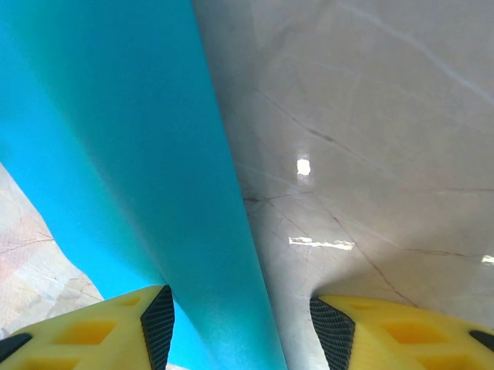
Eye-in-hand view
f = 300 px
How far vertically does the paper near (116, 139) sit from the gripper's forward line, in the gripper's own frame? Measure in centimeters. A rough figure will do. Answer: 5 cm up
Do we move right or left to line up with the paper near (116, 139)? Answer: left
